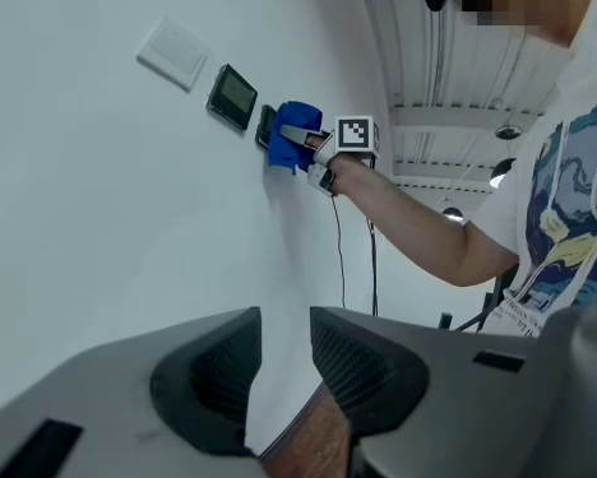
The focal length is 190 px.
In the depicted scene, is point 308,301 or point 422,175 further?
point 422,175

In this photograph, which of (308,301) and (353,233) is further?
(353,233)

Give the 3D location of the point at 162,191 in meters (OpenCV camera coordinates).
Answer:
(-0.175, -0.058, 0.209)

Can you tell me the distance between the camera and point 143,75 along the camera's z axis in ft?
0.46

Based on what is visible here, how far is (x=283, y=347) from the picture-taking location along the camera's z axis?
0.55m

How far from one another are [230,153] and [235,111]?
0.239 feet

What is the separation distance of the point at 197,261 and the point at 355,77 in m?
1.21

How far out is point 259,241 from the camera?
15.51 inches

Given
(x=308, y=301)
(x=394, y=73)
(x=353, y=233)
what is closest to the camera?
(x=308, y=301)

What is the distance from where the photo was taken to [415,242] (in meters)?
0.31

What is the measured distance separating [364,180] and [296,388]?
829 mm

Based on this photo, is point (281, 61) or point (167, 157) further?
point (281, 61)

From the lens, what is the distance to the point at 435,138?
2741mm

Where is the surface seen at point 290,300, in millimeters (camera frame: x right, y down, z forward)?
(-22, 174, 541)

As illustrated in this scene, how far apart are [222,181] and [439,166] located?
16.102ft

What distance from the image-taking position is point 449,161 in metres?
3.31

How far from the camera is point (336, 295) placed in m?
0.93

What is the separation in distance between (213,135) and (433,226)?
1.289ft

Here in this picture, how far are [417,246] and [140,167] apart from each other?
1.416ft

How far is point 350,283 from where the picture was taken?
3.559 ft

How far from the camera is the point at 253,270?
38.9cm

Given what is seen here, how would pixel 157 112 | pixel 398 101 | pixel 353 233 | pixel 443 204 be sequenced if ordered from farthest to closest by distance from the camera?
1. pixel 443 204
2. pixel 398 101
3. pixel 353 233
4. pixel 157 112

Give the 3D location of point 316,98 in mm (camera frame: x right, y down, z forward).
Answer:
(66, -441, 514)
